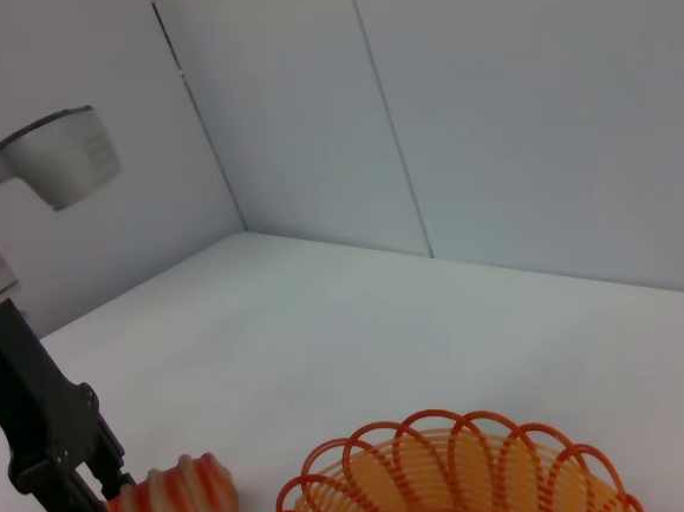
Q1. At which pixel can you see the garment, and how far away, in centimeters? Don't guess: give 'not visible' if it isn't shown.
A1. not visible

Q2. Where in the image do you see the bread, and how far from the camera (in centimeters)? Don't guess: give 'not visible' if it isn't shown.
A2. column 181, row 500, 42.1 cm

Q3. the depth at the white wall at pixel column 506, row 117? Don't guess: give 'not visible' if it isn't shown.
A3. 54.4 cm

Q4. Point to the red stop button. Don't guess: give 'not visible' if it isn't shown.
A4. not visible

